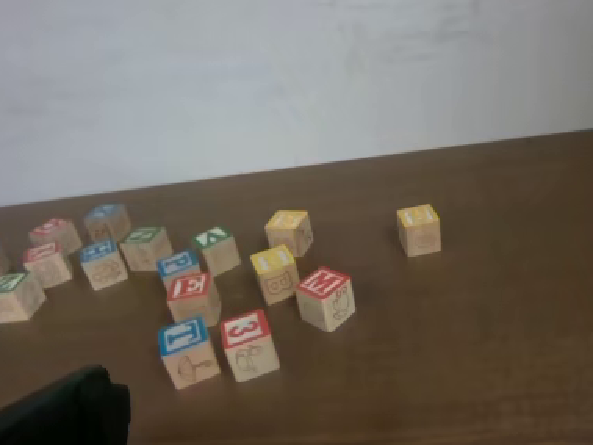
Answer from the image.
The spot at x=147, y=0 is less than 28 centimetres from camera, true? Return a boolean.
false
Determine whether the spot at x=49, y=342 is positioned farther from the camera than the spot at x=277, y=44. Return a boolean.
false
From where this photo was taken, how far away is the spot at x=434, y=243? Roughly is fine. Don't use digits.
forty-two centimetres
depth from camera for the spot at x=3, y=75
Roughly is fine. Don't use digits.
sixty-two centimetres
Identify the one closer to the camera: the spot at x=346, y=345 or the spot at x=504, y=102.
the spot at x=346, y=345
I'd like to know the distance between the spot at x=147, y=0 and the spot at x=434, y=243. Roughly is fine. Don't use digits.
forty centimetres
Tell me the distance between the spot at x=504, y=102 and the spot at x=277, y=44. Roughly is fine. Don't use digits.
twenty-seven centimetres
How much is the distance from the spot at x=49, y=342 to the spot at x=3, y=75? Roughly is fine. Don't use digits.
thirty-five centimetres
